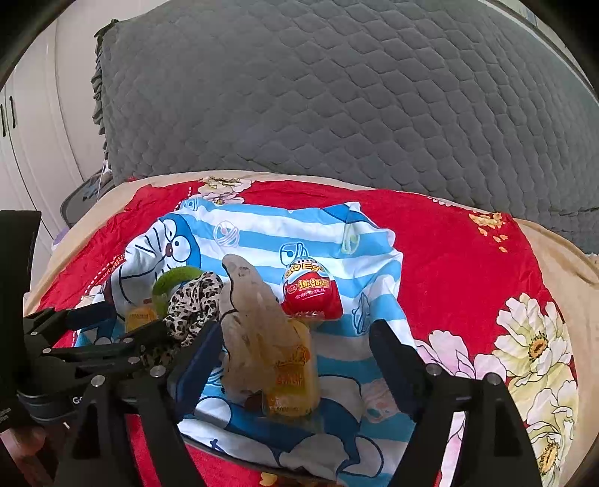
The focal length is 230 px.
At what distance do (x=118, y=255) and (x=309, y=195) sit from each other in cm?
32.6

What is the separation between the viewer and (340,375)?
17.7cm

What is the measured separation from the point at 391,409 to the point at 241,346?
10.6 cm

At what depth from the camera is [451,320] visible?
0.643 ft

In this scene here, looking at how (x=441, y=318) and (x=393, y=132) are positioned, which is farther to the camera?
(x=393, y=132)

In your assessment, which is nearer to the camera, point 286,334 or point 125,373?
point 125,373

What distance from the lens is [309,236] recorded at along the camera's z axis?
25.3cm

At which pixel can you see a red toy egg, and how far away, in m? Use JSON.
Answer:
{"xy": [311, 292], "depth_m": 0.192}

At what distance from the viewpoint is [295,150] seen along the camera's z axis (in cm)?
43.4

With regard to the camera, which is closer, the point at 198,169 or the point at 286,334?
the point at 286,334

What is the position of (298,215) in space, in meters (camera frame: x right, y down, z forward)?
(0.001, -0.051, 0.253)

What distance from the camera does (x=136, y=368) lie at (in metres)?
0.09

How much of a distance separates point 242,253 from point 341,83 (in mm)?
361

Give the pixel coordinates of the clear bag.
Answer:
(251, 322)

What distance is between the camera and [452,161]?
0.36 meters

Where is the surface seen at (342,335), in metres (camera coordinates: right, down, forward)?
(0.041, 0.068, 0.203)

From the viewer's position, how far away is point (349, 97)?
346mm

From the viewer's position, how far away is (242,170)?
0.48 m

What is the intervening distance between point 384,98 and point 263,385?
0.47m
